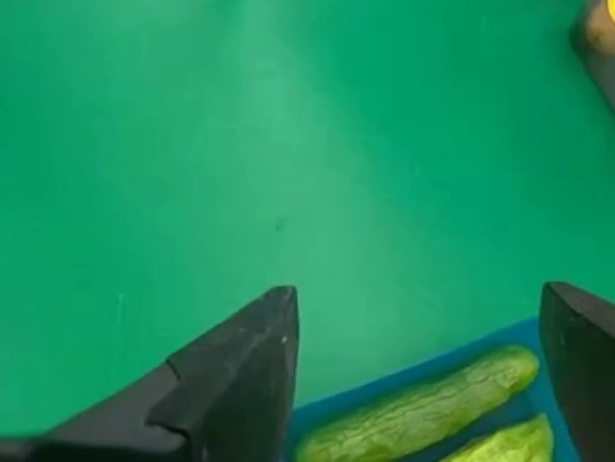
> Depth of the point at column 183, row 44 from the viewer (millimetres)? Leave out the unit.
510
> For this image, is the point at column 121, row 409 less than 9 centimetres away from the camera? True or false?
True.
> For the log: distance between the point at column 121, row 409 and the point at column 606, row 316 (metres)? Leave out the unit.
0.069
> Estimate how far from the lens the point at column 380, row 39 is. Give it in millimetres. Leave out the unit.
521
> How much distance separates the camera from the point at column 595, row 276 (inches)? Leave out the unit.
17.5
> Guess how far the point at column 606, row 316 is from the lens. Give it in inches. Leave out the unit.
3.4
